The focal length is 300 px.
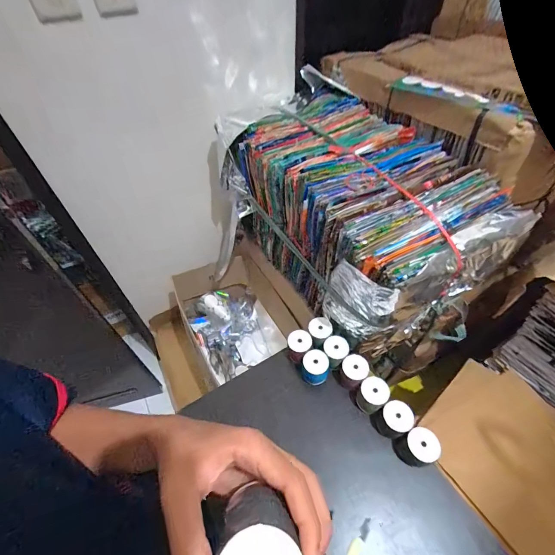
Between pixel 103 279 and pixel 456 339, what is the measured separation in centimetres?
133.7

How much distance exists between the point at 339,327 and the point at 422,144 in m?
0.46

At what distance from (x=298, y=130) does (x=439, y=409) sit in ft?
2.61

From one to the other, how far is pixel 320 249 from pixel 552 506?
72.0 cm

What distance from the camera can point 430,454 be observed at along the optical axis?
529 mm

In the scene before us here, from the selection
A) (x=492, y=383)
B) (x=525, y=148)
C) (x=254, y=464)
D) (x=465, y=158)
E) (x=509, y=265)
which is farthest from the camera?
(x=509, y=265)

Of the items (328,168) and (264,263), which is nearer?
(328,168)

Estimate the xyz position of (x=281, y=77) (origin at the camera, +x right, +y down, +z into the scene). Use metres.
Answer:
(0.012, -0.587, 0.873)

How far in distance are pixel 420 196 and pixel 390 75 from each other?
50.1 centimetres

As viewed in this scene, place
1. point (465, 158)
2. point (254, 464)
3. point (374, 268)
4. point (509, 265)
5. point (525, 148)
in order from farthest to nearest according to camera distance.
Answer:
point (509, 265), point (465, 158), point (525, 148), point (374, 268), point (254, 464)

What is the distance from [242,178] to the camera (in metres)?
0.87

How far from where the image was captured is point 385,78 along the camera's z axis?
2.772ft

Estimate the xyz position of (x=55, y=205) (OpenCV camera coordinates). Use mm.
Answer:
(-719, -235, 962)

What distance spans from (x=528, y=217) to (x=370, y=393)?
17.98 inches

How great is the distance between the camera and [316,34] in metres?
0.86

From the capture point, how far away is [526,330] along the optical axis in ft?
2.64

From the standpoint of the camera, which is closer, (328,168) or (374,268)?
(374,268)

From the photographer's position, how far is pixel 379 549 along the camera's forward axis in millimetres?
500

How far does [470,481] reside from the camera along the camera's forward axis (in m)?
0.66

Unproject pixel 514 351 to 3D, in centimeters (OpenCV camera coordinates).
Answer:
(67.8, 21.1, 85.0)

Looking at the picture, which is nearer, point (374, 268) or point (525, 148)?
point (374, 268)

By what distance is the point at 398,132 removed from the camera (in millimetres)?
707

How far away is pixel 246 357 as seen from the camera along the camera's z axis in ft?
3.42
